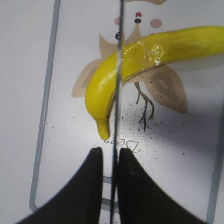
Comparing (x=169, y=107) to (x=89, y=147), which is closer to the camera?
(x=169, y=107)

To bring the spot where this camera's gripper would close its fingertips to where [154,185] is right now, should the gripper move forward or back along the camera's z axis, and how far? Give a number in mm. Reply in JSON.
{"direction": "back", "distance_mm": 37}

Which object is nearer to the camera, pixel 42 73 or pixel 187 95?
pixel 187 95

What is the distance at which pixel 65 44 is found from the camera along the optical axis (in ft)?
0.949

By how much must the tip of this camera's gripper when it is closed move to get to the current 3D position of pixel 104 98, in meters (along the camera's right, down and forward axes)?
(-0.008, -0.044, 0.135)

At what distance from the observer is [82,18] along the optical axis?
28.3cm

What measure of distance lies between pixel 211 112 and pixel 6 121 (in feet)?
0.868

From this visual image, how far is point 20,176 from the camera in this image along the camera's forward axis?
0.317m

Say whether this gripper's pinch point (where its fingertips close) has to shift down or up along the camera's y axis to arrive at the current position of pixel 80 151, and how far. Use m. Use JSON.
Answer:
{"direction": "down", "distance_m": 0.022}

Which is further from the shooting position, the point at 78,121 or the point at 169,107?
the point at 78,121

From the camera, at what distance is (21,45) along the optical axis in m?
0.305

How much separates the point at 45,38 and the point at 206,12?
0.198 m

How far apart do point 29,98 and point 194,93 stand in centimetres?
20.9

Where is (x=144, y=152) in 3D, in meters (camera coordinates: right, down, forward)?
(0.039, 0.048, 0.278)

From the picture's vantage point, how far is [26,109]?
31.0 cm

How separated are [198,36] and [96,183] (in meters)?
0.199

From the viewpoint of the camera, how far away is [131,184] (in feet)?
0.278

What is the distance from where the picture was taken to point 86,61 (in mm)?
285

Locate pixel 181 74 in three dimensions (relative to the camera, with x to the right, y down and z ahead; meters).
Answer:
(0.080, -0.043, 0.265)

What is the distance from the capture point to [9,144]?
12.51 inches

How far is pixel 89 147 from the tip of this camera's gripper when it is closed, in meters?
0.173

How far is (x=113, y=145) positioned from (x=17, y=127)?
0.135 meters

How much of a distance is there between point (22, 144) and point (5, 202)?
8.7 cm

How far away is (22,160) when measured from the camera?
315 mm

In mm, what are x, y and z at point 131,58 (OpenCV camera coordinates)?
(21, -57, 242)
